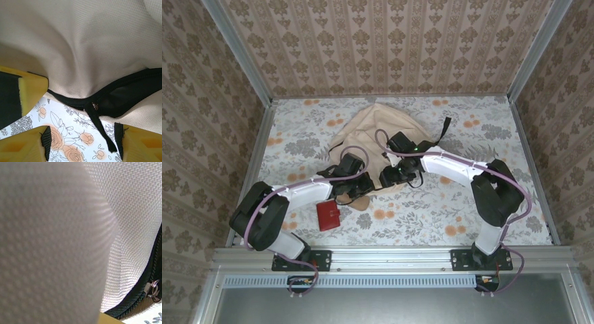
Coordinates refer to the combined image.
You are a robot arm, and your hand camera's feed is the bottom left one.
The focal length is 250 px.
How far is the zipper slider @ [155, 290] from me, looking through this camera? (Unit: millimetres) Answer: About 126 millimetres
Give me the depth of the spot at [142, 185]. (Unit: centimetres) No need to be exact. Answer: About 10 centimetres
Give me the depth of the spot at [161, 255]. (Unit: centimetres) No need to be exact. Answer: About 13 centimetres
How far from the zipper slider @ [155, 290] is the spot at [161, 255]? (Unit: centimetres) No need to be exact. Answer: About 2 centimetres
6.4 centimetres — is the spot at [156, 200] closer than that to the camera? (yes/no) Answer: No
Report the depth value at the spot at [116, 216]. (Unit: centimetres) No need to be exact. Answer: About 10 centimetres
